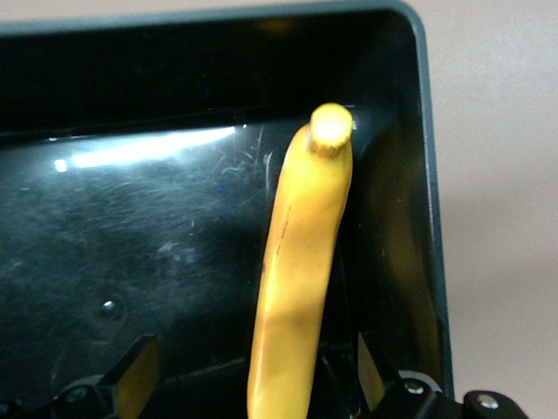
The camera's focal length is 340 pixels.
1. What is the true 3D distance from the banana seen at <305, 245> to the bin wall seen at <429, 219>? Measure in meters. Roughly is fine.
0.07 meters
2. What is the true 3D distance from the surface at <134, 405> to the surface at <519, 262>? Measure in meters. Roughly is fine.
0.26 meters
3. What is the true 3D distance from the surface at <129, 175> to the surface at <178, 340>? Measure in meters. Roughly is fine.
0.11 meters
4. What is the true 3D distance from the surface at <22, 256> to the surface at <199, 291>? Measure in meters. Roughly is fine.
0.10 meters
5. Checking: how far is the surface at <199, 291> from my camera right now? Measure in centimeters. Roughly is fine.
21 centimeters
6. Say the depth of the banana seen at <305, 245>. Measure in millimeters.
181 millimeters
